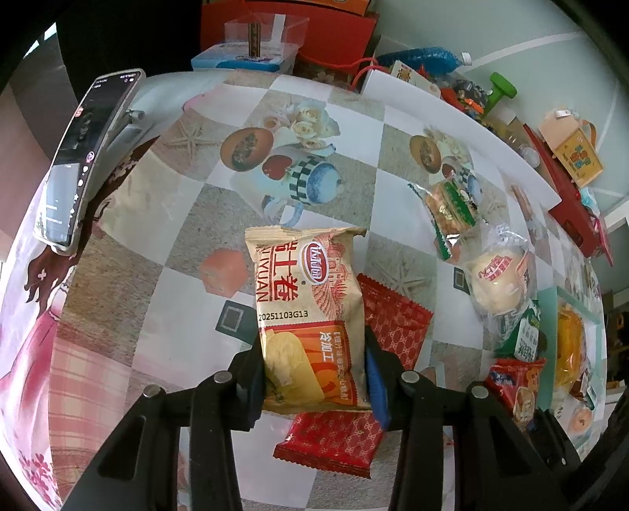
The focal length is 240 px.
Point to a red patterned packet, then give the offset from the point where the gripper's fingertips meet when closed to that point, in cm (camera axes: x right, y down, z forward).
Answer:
(393, 326), offset (4.7, -0.2, 0.2)

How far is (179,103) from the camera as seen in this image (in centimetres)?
17.9

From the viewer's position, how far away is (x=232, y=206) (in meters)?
0.151

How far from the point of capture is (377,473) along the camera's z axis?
0.369 feet

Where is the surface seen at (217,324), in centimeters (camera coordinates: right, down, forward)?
(-5.4, 3.1, 12.7)

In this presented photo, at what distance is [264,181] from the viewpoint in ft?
0.530

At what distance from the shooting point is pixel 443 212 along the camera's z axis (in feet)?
0.541

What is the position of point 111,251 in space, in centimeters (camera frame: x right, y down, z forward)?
(-11.7, -1.1, 10.3)

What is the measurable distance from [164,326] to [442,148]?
0.298 meters

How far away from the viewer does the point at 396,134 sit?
0.204m

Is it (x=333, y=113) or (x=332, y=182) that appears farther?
(x=333, y=113)

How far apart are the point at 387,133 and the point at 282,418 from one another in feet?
0.816

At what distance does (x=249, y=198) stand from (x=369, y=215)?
8.6 cm

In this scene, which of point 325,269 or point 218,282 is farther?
point 218,282

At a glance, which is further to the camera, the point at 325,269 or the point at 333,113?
the point at 333,113

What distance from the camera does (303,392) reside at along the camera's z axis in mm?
84

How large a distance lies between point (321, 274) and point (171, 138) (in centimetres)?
15.4

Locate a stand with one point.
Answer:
(118, 135)

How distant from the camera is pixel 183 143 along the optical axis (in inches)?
5.83
